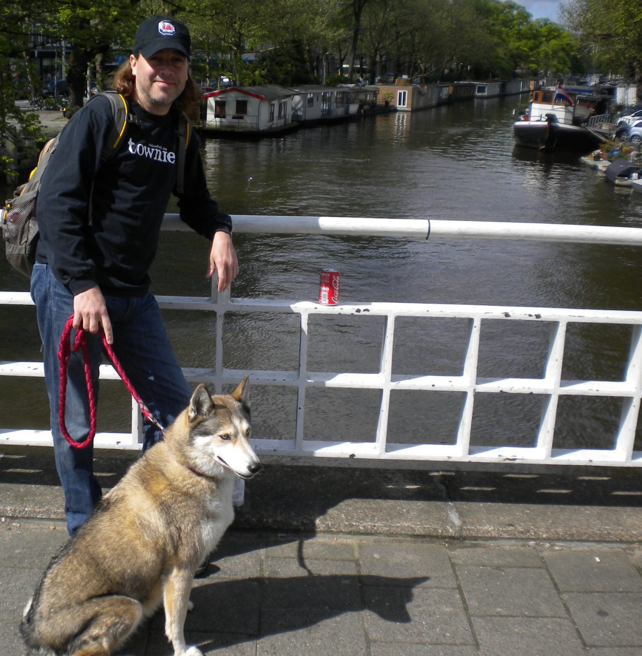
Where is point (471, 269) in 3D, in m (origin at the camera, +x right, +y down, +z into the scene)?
(2.81, -1.10, 14.61)

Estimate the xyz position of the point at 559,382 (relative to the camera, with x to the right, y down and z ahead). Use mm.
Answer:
(1141, 260, 3746)

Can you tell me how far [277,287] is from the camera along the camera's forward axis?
1248 cm

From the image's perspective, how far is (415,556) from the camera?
3.51 meters

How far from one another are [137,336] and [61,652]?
1195 mm

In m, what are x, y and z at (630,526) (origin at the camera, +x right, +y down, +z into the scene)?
(1.48, 0.95, 3.74)

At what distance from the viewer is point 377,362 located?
8875mm

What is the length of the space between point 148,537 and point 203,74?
70.9 ft

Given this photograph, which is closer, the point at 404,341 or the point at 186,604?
the point at 186,604

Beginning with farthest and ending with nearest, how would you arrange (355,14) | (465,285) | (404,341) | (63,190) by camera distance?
(355,14)
(465,285)
(404,341)
(63,190)

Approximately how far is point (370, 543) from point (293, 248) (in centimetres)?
1201

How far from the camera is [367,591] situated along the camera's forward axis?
3.25 m

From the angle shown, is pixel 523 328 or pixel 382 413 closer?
pixel 382 413

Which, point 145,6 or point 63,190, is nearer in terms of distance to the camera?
point 63,190

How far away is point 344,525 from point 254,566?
500mm

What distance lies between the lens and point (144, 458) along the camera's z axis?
3.02 m

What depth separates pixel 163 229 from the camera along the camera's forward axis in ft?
11.5

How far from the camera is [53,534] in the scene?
357 centimetres

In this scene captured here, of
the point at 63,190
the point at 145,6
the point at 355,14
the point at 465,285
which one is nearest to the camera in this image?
the point at 63,190

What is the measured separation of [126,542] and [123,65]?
71.7 inches

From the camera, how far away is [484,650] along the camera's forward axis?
2914 millimetres

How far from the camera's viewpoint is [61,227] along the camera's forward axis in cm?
274

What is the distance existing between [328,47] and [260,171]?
4557 centimetres
